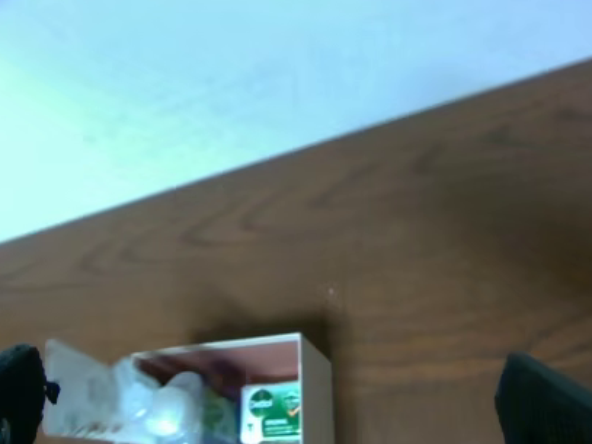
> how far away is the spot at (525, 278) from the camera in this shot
47.4 cm
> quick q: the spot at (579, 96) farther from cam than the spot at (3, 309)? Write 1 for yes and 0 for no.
0
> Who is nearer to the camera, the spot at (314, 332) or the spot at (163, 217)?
the spot at (314, 332)
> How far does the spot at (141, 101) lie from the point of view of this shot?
59.6 cm
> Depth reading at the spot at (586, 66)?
57.6 cm
